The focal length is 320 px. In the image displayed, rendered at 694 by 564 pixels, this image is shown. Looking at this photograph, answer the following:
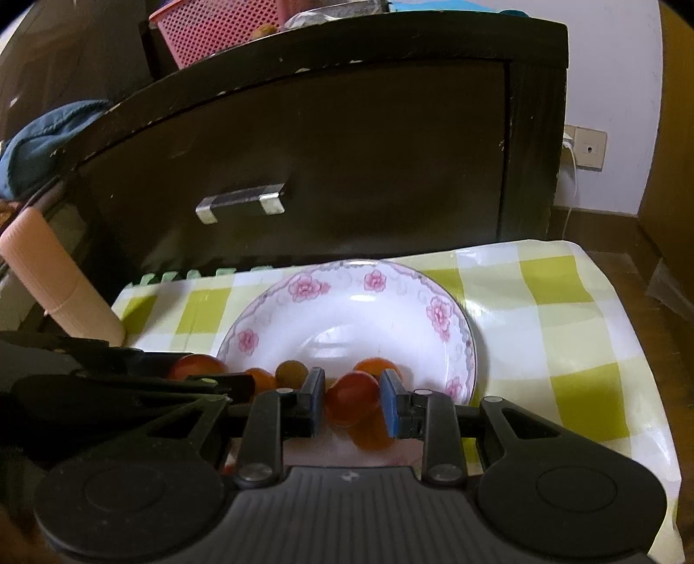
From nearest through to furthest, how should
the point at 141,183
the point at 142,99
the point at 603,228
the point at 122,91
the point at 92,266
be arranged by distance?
the point at 142,99 < the point at 141,183 < the point at 92,266 < the point at 122,91 < the point at 603,228

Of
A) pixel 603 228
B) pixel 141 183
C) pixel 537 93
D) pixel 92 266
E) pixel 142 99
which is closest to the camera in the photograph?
pixel 537 93

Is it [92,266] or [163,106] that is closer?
[163,106]

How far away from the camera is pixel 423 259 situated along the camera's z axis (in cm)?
28.7

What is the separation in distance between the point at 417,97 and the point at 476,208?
106mm

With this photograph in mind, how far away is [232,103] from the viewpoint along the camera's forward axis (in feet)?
0.686

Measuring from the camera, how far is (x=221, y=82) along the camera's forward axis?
0.195 metres

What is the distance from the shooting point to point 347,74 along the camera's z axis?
0.186 metres

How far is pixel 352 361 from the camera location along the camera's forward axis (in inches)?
9.25

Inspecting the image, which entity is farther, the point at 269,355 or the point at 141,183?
the point at 141,183

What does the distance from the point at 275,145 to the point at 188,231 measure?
0.497ft

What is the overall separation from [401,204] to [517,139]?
4.43 inches

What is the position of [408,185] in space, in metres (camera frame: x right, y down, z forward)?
(0.048, -0.094, 0.247)

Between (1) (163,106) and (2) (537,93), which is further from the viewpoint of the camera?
(1) (163,106)

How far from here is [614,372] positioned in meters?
0.169

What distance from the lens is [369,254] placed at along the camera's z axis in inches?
12.09

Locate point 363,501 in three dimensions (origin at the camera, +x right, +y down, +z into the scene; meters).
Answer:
(0.002, 0.035, 0.049)

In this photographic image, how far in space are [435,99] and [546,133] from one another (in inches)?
3.50

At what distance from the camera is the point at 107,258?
37.8 centimetres

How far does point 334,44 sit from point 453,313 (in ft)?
0.670

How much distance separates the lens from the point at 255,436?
0.070 m

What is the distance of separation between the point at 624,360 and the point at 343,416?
20.5cm

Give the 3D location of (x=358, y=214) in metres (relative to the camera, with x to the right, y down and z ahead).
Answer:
(0.008, -0.076, 0.276)
